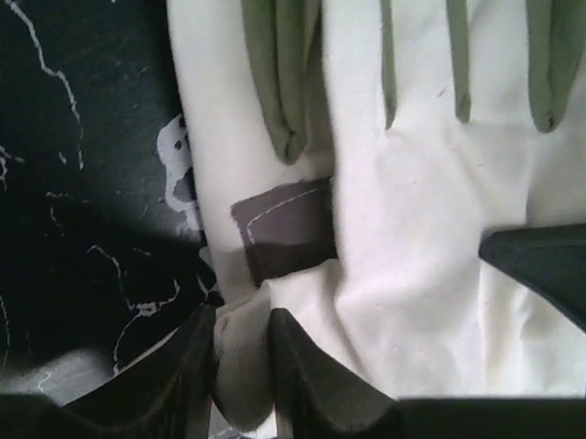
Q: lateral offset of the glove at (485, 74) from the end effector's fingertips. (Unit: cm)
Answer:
Right by 8.3cm.
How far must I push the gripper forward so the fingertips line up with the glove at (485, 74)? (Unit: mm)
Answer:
About 75mm.
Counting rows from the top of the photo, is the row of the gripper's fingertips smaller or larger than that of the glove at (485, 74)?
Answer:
Larger.
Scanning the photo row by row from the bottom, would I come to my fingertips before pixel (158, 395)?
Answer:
No.
